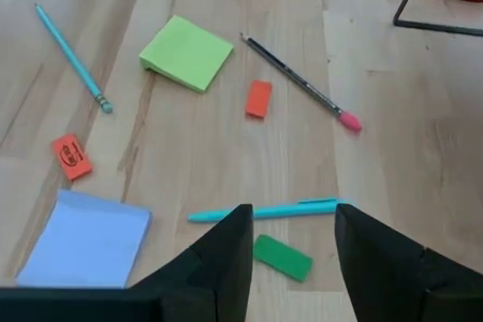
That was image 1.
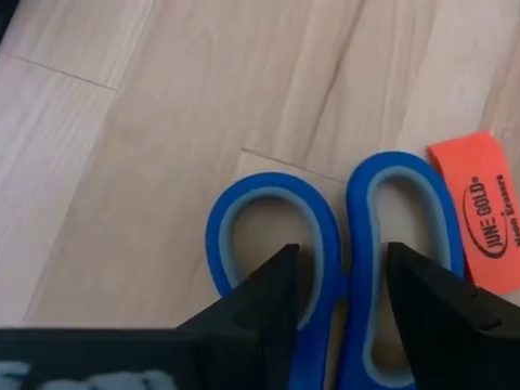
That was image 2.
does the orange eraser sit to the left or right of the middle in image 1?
left
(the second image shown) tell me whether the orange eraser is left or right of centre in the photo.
right
